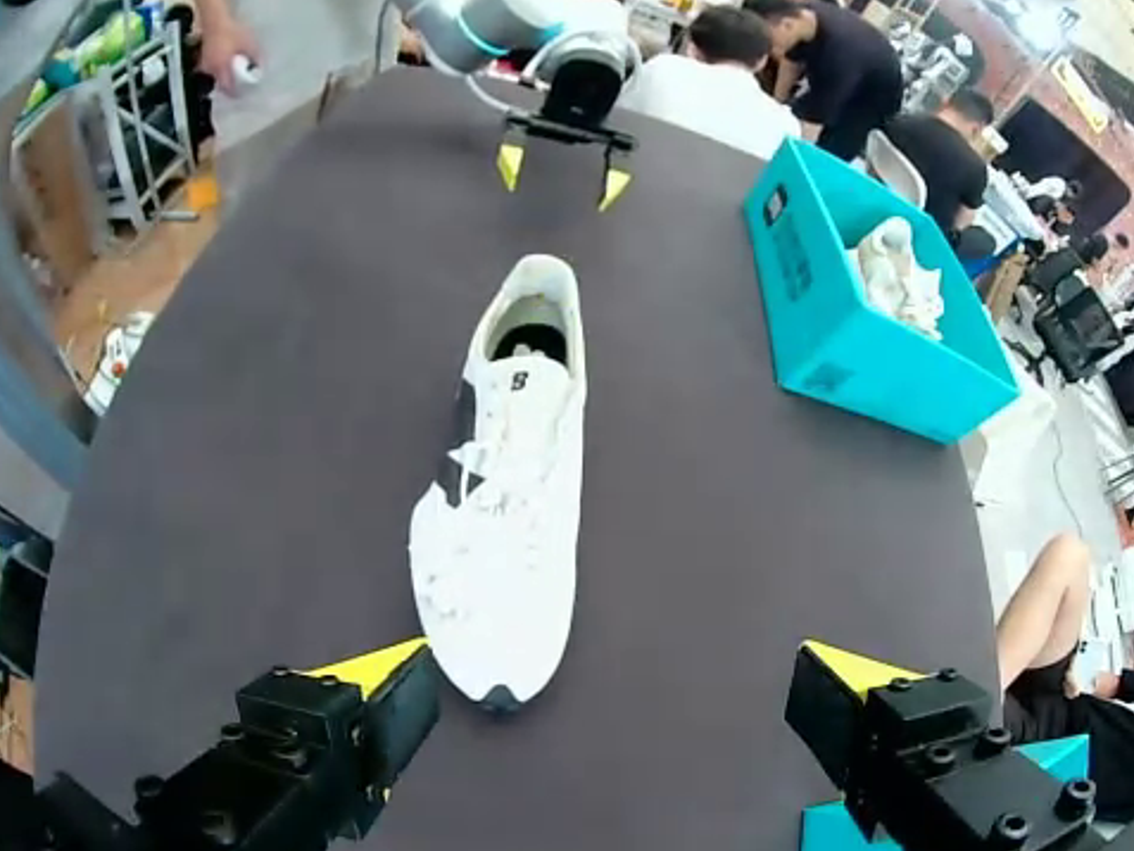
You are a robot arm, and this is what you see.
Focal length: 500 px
Give the depth of the white sneaker relative to the camera.
[a] 11 in [b] 6 in
[a] 11 in
Does the width of the white sneaker exceed 2 in?
[a] Yes [b] No
[a] Yes
